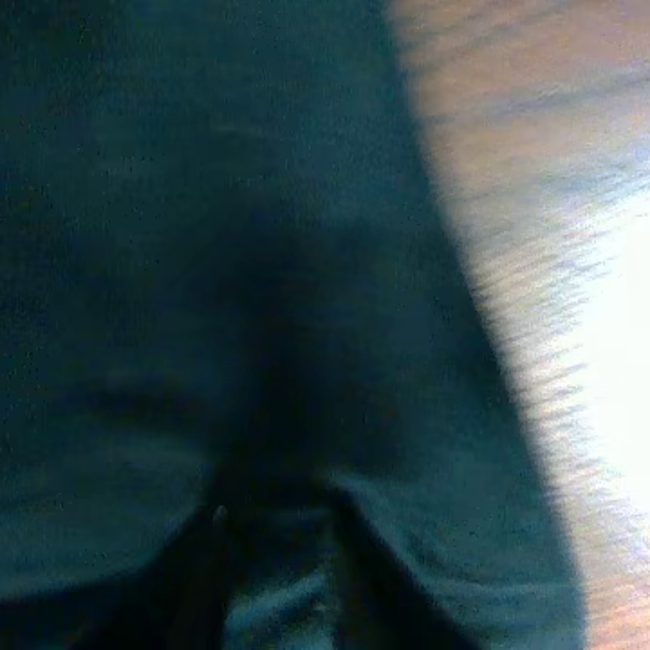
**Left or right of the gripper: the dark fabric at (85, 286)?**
The answer is left.

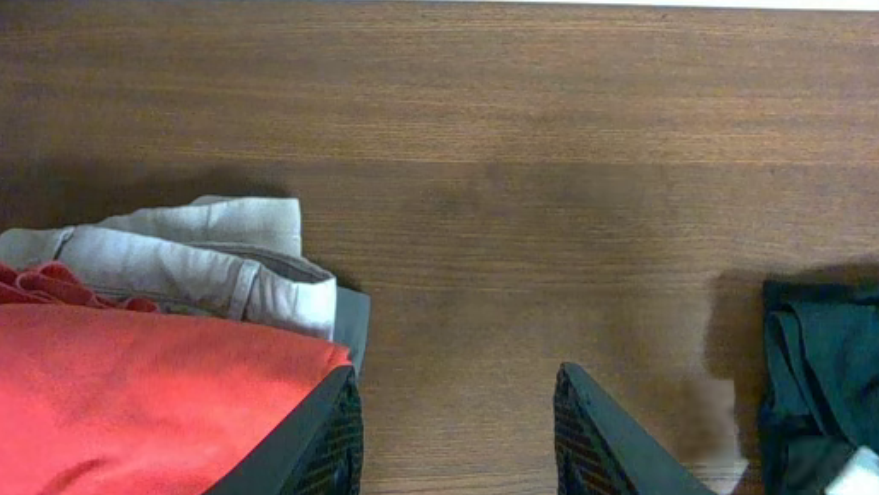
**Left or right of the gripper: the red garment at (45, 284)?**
The answer is left.

